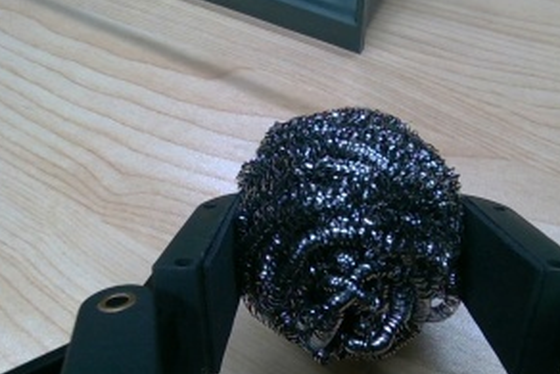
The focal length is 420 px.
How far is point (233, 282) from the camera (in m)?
0.09
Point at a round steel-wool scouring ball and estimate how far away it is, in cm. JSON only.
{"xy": [351, 210], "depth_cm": 7.4}
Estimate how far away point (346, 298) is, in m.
0.07
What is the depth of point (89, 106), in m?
0.17
